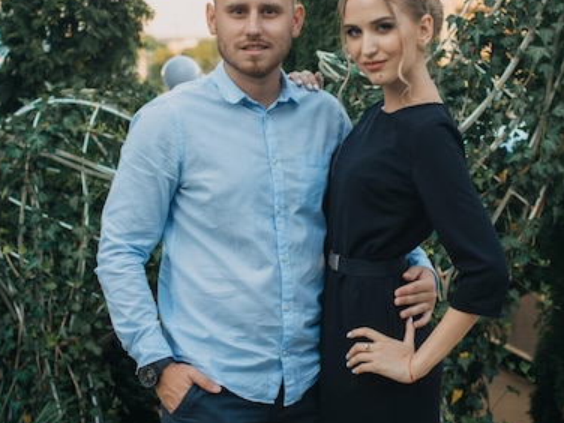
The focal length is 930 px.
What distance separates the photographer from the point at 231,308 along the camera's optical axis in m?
1.97

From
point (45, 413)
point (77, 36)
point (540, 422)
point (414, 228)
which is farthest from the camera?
point (77, 36)

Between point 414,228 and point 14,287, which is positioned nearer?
point 414,228

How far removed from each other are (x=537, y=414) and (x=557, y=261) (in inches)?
27.9

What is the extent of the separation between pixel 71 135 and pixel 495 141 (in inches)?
57.4

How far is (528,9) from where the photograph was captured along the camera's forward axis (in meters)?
3.00

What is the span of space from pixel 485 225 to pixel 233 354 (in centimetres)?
60

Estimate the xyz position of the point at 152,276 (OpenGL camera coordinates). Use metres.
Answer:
(-0.45, -0.23, -3.29)

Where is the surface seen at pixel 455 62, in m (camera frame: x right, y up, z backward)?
(0.58, 0.50, -3.08)

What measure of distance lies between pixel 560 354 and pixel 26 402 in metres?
2.30

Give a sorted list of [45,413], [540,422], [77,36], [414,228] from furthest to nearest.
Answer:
1. [77,36]
2. [540,422]
3. [45,413]
4. [414,228]

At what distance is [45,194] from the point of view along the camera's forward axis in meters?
3.24

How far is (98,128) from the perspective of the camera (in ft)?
10.7

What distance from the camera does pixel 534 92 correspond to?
3046 millimetres

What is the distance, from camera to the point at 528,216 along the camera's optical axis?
3172 mm

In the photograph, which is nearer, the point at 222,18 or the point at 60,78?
the point at 222,18

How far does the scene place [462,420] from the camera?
3229mm

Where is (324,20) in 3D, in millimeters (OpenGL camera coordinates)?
(198, 883, -4301)

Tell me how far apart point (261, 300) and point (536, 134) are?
1.47 m

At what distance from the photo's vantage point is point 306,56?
4.31 m

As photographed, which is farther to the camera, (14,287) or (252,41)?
(14,287)

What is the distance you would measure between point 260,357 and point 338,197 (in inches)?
14.7

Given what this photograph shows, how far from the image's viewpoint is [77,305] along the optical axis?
316cm
